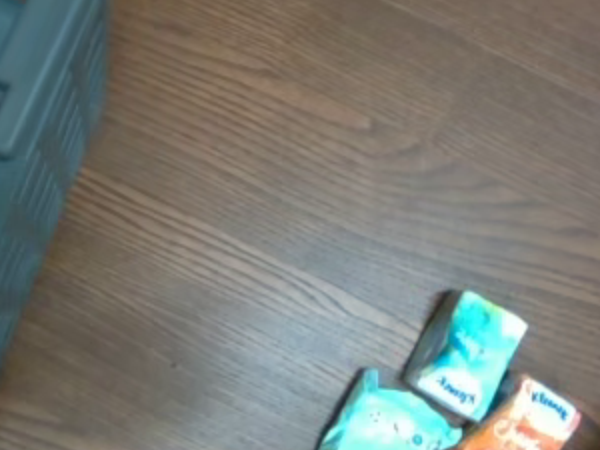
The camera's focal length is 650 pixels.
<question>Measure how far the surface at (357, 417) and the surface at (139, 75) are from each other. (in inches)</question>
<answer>Roughly 11.0 in.</answer>
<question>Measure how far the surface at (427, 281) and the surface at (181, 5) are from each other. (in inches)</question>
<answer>Roughly 10.4 in.</answer>
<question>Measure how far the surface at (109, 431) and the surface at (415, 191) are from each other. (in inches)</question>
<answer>Roughly 10.7 in.</answer>
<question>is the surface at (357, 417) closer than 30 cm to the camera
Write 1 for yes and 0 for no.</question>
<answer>0</answer>
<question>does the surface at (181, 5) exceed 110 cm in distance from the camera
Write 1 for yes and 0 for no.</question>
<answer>0</answer>
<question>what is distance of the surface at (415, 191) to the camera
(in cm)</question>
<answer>Estimated at 48.2 cm.</answer>
